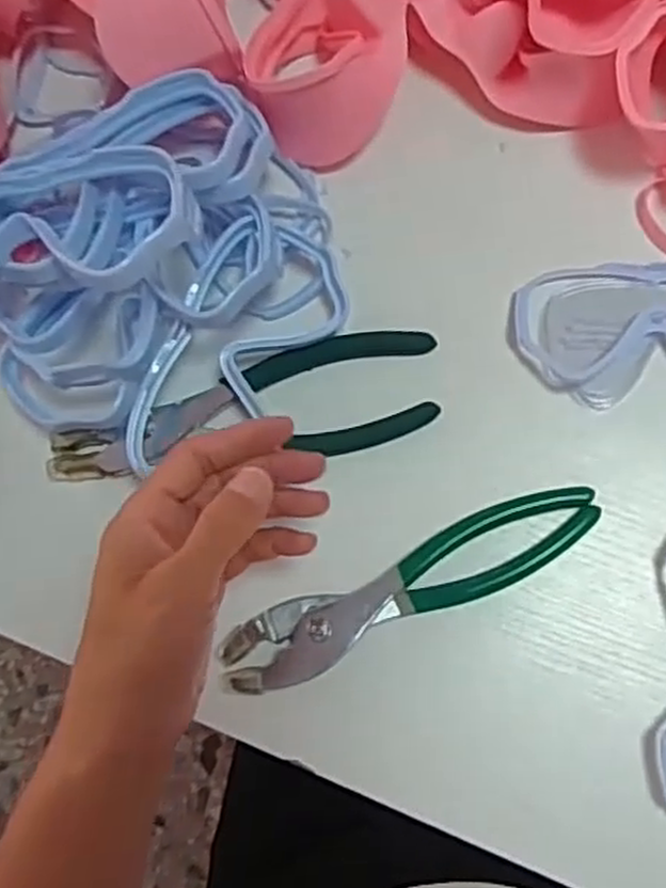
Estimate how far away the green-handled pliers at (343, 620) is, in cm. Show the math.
Edges: (221, 676), (594, 502)
Actual size parallel to the image plane ≈ 20.6 cm
Size in pixels = √((594 - 221)² + (676 - 502)²) = 412 px
Focal length ≈ 830 px
Depth = focal length × actual size / size in pixels = 830 × 20.6 / 412 = 41.5 cm
